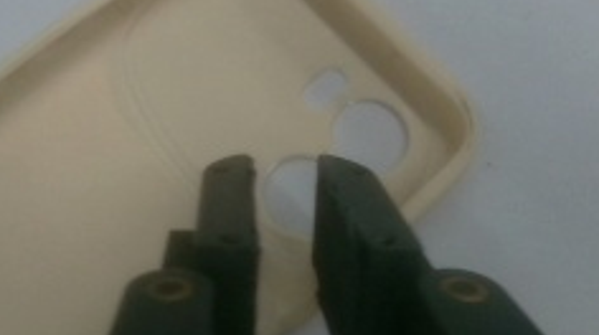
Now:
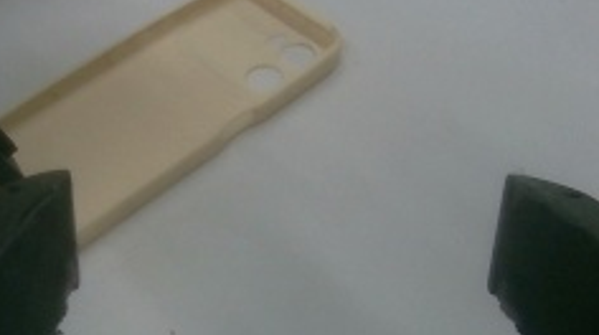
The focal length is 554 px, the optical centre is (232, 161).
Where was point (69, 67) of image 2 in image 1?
out of view
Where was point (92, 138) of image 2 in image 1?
out of view
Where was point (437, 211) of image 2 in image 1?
out of view
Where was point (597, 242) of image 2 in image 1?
on the gripper
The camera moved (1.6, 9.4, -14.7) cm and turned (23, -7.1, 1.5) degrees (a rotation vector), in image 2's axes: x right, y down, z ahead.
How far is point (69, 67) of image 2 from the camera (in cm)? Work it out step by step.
Match in image 1: out of view, so can't triangulate
Depth by eye: about 27.6 cm
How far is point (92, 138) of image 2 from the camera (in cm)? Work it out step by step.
Match in image 1: out of view, so can't triangulate
Depth by eye: about 24.6 cm
